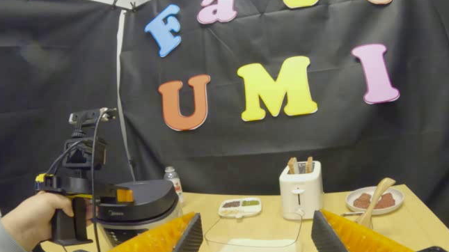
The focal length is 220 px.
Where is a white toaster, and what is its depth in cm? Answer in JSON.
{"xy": [301, 184], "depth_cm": 63.5}
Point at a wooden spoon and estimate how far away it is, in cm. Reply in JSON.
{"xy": [387, 181], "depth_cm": 44.7}
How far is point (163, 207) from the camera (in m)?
0.46
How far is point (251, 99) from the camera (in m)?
1.06
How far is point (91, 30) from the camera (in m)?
1.02
